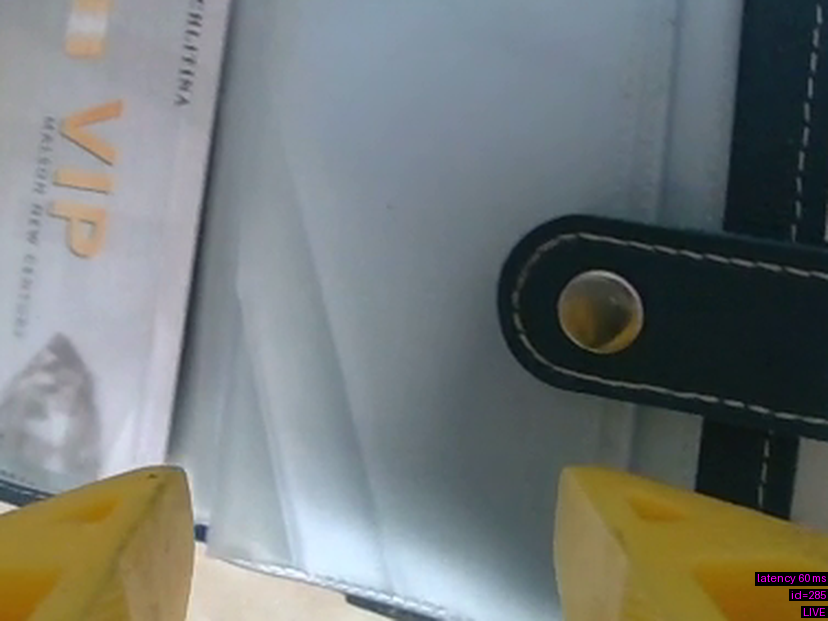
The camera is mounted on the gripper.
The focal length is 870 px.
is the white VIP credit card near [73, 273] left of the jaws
Yes

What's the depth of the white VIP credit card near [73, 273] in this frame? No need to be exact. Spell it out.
Six inches

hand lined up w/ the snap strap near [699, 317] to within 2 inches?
Yes

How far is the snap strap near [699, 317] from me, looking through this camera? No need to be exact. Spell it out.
Four inches

